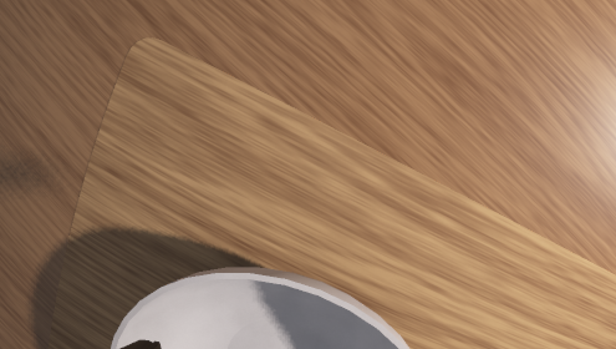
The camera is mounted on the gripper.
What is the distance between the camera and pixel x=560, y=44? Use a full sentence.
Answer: The scene depth at pixel x=560, y=44 is 21.7 centimeters.
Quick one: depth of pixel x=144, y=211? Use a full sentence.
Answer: In this image, the depth of pixel x=144, y=211 is roughly 27.2 centimeters.
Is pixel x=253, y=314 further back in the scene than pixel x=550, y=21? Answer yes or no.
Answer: yes
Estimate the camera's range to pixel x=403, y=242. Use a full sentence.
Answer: The z-distance from the camera to pixel x=403, y=242 is 25.1 centimeters.
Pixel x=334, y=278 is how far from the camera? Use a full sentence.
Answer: Looking through the camera, pixel x=334, y=278 is about 26.2 centimeters away.
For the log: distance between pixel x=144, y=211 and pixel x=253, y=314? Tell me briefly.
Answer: Straight-line distance, pixel x=144, y=211 to pixel x=253, y=314: 8.8 centimeters.
